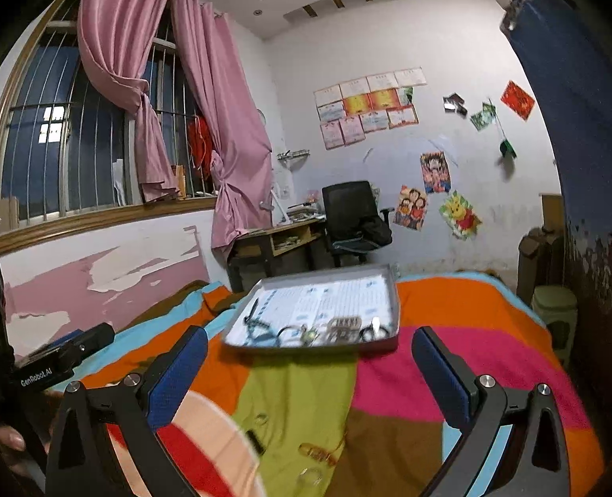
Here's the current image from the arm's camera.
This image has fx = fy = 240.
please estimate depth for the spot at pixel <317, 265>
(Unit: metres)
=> Looks like 2.520 metres.
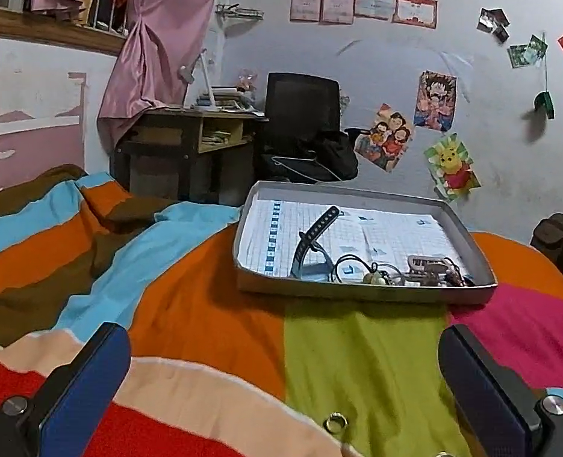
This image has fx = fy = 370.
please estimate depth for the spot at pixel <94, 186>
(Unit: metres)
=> Looks like 1.007 metres.
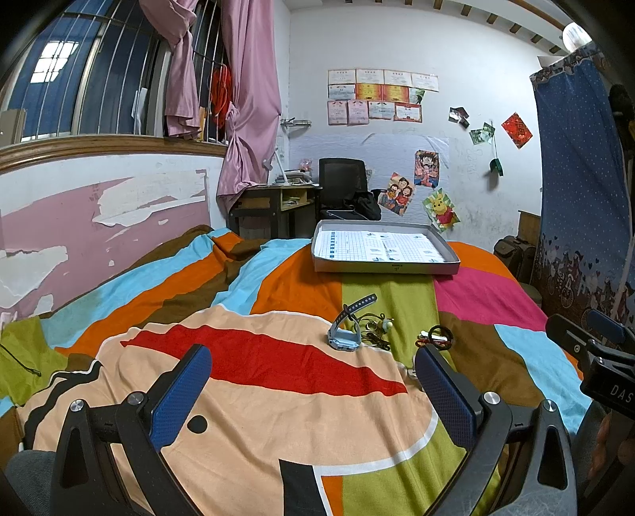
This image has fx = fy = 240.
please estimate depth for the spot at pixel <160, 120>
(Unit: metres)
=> Looks like 0.778 metres.
